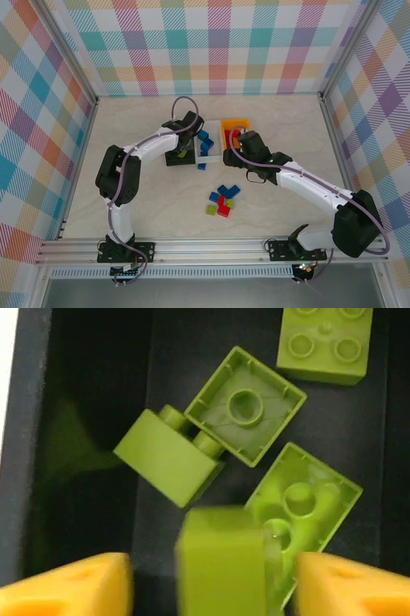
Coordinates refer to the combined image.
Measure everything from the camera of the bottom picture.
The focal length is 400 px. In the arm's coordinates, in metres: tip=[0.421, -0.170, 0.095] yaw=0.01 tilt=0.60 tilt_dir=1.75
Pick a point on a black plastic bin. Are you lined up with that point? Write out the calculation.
Black plastic bin: at (14, 431)
Going straight down, the gripper lands at: (230, 532)
Error right in the image ≈ -0.049 m
Error up in the image ≈ 0.033 m
Image right, in the arm's axes = (cos(yaw), sin(yaw)) = (cos(0.01), sin(0.01)) = (1.000, 0.010)
Image up, in the arm's axes = (-sin(yaw), cos(yaw)) = (-0.010, 1.000)
Move = error right * image right + error up * image up = -0.049 * (1.000, 0.010) + 0.033 * (-0.010, 1.000) = (-0.049, 0.033) m
Target = tip + move = (0.421, -0.170) + (-0.049, 0.033) = (0.372, -0.137) m
Length of the move = sqrt((-0.049)^2 + 0.033^2) = 0.059 m
Lined up (within 0.02 m)? 0.059 >= 0.02, so no
